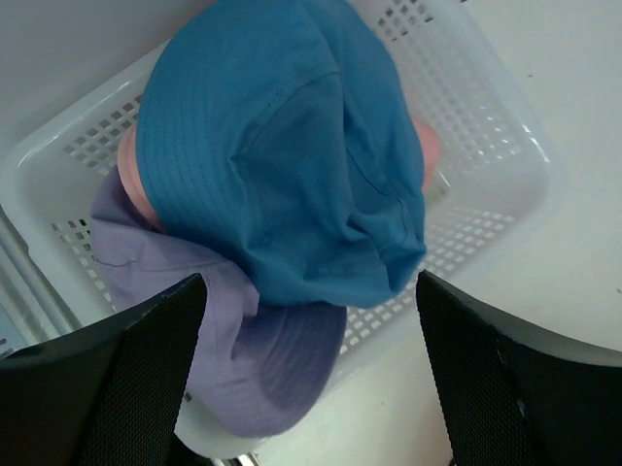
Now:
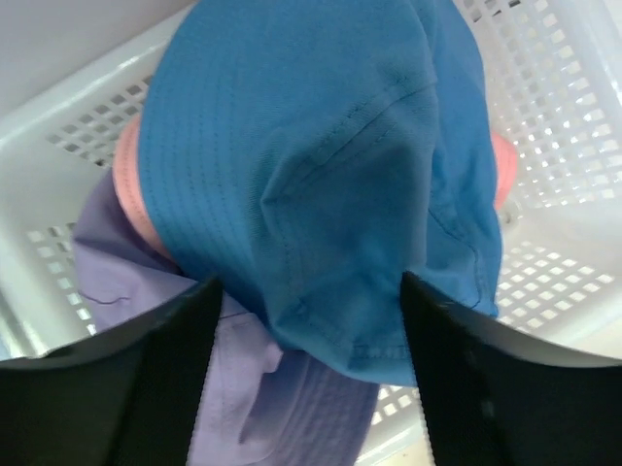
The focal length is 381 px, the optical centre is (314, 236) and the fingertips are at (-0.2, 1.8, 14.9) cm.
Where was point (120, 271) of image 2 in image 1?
[131, 235]
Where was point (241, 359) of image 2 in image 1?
[227, 294]
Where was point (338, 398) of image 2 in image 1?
[311, 338]
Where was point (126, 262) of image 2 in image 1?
[135, 228]
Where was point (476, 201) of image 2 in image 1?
[399, 166]
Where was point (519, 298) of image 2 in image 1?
[449, 245]
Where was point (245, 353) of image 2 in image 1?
[230, 290]
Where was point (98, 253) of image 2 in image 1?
[112, 224]
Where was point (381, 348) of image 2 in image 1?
[328, 267]
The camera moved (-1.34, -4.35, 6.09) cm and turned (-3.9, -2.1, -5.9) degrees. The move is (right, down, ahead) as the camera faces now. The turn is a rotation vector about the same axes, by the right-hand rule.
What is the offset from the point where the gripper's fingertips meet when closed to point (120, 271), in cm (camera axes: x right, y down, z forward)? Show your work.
Same point in image 1: (131, 235)
Lens distortion: small
Corrected for the turn = (131, 235) rotated by (3.9, 2.1, 5.9) degrees = (150, 191)
Parallax in y = 191 - 271 = -80 px
Pixels from centre = 191 - 236 = -45 px
Depth = (focal length · move down - pixels from centre · move ahead) / parallax = (381 · (-4.35) - (-45) · 6.09) / (-80) = (-1657.35 - (-274.05)) / (-80) = -1383.3 / (-80) = 17.3 cm
Right of the camera = (x - centre x) · depth / focal length = (120 - 314) · 17.3 / 381 = -8.8 cm
Down from the camera = (y - centre y) · depth / focal length = (271 - 236) · 17.3 / 381 = 1.6 cm
Offset = (right, down, depth) - fingertips = (-8.8, 1.6, 17.3) - (-0.2, 1.8, 14.9) = (-8.6, -0.2, 2.4) cm
Would closing now pinch that exact spot? no
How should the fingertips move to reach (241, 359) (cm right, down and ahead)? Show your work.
Same point in image 1: (227, 294)
Lens distortion: small
Corrected for the turn = (227, 294) rotated by (3.9, 2.1, 5.9) degrees = (238, 259)
Parallax in y = 259 - 359 = -100 px
Pixels from centre = 259 - 236 = 23 px
Depth = (focal length · move down - pixels from centre · move ahead) / parallax = (381 · (-4.35) - 23 · 6.09) / (-100) = (-1657.35 - 140.07) / (-100) = -1797.42 / (-100) = 18.0 cm
Right of the camera = (x - centre x) · depth / focal length = (241 - 314) · 18.0 / 381 = -3.4 cm
Down from the camera = (y - centre y) · depth / focal length = (359 - 236) · 18.0 / 381 = 5.8 cm
Offset = (right, down, depth) - fingertips = (-3.4, 5.8, 18.0) - (-0.2, 1.8, 14.9) = (-3.2, 4.0, 3.1) cm
Would closing now pinch that exact spot? no
